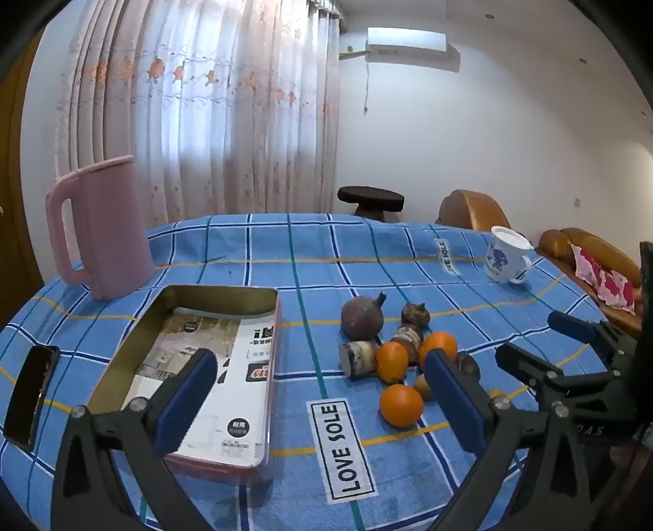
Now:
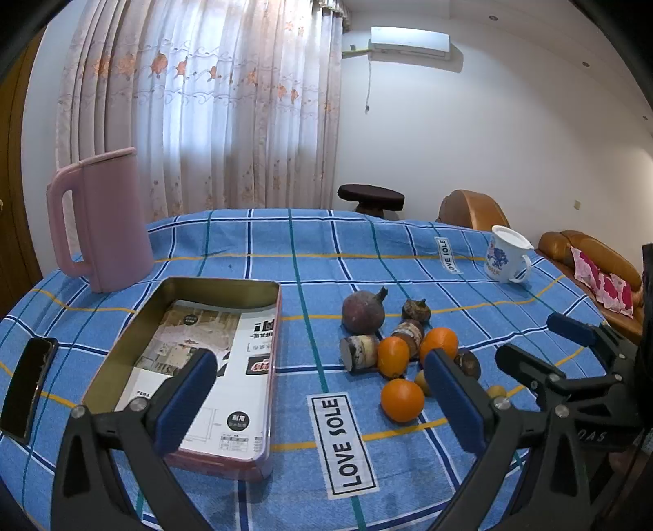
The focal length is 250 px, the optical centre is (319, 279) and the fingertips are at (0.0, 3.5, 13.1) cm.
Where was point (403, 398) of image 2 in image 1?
[401, 403]
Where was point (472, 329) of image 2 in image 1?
[471, 331]
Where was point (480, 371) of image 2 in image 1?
[479, 374]
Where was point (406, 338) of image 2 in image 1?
[405, 344]
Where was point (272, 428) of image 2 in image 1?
[272, 434]
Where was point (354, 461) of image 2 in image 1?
[353, 466]
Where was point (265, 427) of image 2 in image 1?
[264, 433]
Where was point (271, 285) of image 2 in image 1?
[270, 291]
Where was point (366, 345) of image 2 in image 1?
[364, 351]
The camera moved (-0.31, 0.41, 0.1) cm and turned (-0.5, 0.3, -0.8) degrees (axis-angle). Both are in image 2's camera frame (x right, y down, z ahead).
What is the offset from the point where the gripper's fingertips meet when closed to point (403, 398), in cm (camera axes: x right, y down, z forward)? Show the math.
Same point in image 1: (401, 403)
Lens distortion: too large to triangulate
Depth by eye ~ 17.4 cm
Right of the camera ~ 6.6 cm
Down from the camera ~ 9.4 cm
From the fingertips = (right, down, depth) - fingertips = (6.6, 9.4, 17.4) - (0.0, 3.5, 13.1) = (6.6, 5.9, 4.3) cm
Between the fingers? no
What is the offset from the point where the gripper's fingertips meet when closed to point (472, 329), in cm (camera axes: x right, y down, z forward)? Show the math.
Same point in image 1: (471, 331)
Lens distortion: too large to triangulate
Depth by eye ~ 28.9 cm
Right of the camera ~ 20.8 cm
Down from the camera ~ 6.7 cm
From the fingertips = (right, down, depth) - fingertips = (20.8, 6.7, 28.9) - (0.0, 3.5, 13.1) = (20.8, 3.2, 15.8) cm
Between the fingers? no
